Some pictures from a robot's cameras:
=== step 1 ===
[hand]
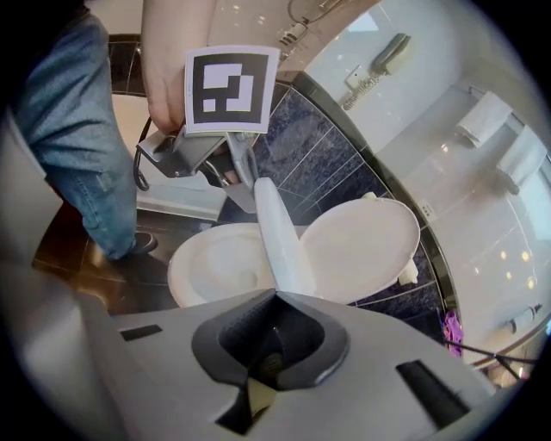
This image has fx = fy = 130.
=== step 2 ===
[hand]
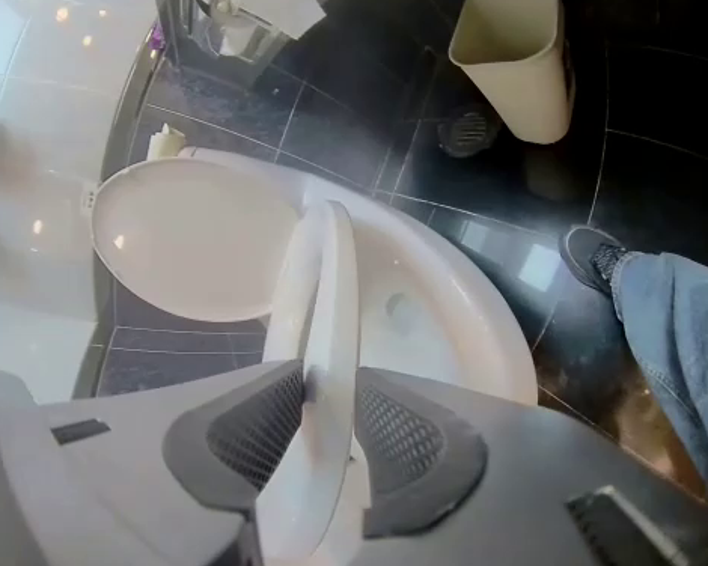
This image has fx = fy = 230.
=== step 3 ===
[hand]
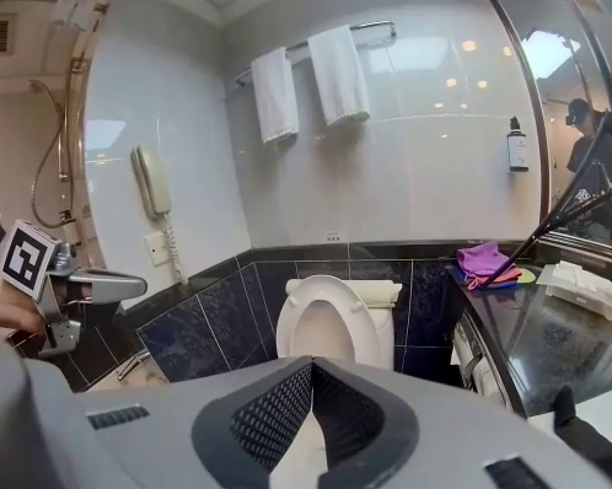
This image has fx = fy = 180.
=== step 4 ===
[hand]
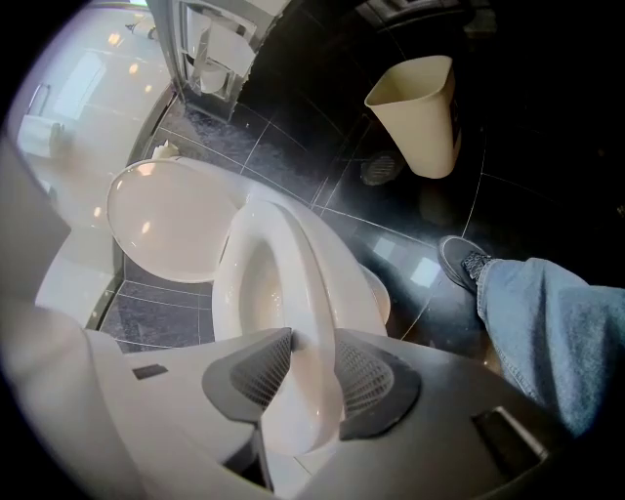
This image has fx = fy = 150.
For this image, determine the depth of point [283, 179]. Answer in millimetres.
Along the camera's viewing axis, point [283, 179] is 669 mm out.
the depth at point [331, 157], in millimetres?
The depth of point [331, 157] is 744 mm.
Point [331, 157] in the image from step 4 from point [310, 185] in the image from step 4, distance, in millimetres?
Measured in 3D, the distance from point [331, 157] in the image from step 4 to point [310, 185] in the image from step 4 is 209 mm.
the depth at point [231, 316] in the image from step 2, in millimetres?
The picture puts point [231, 316] in the image from step 2 at a depth of 491 mm.
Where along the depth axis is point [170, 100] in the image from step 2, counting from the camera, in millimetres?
The camera sees point [170, 100] in the image from step 2 at a depth of 356 mm.
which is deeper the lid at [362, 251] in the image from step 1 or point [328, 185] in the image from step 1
In terms of distance to the camera, between the lid at [362, 251] in the image from step 1 and point [328, 185] in the image from step 1 the larger belongs to point [328, 185] in the image from step 1.
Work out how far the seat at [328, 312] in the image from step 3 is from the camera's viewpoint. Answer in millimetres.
In camera coordinates, the seat at [328, 312] in the image from step 3 has a depth of 541 mm.
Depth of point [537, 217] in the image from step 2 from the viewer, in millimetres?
In camera coordinates, point [537, 217] in the image from step 2 has a depth of 455 mm.
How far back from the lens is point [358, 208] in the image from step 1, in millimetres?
From the lens, point [358, 208] in the image from step 1 is about 444 mm away.
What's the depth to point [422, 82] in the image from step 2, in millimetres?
The picture puts point [422, 82] in the image from step 2 at a depth of 673 mm.
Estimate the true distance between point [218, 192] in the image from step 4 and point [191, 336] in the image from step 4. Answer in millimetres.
A straight line from point [218, 192] in the image from step 4 to point [191, 336] in the image from step 4 would be 566 mm long.
